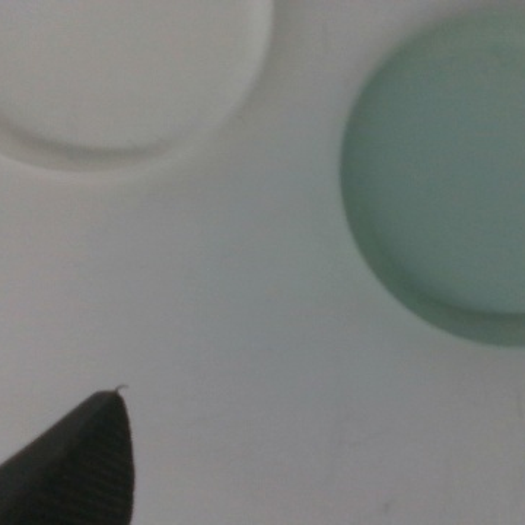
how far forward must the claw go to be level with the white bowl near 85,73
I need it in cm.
The approach-axis offset between the TCP and the white bowl near 85,73 is 26.7 cm.

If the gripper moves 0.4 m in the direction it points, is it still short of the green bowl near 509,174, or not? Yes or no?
no

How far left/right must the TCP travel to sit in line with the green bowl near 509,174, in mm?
The TCP must translate sideways to align with the green bowl near 509,174, by 106 mm right.

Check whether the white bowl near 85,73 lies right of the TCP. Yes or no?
no

